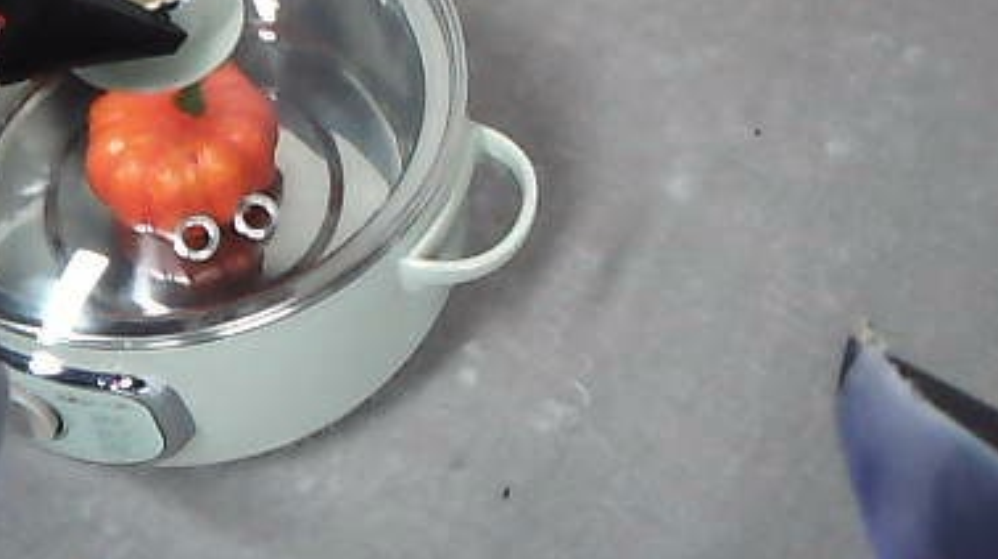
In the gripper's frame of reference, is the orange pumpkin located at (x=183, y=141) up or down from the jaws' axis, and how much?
down 104 mm
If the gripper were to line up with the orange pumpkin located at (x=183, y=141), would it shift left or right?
left
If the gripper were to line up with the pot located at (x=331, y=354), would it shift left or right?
left
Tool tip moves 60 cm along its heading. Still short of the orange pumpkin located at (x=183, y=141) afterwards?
nope
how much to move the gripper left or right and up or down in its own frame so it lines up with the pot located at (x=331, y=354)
left 36 mm, down 167 mm
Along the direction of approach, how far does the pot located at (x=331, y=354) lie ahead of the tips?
275 mm
